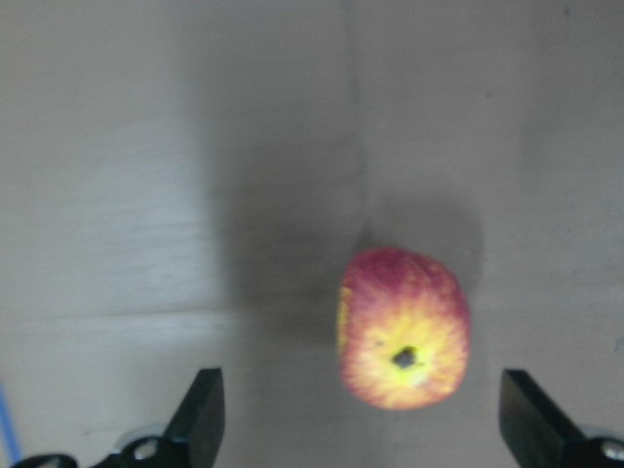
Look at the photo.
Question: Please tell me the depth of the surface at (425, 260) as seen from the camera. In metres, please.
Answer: 0.204 metres

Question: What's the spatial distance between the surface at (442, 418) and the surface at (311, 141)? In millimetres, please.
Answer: 176 millimetres

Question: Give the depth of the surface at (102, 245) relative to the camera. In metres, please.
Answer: 0.247 metres

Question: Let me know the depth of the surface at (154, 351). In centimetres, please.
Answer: 26.0 centimetres

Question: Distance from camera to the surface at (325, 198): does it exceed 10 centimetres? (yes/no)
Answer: Yes

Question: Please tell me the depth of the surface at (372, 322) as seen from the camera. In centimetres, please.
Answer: 19.2 centimetres

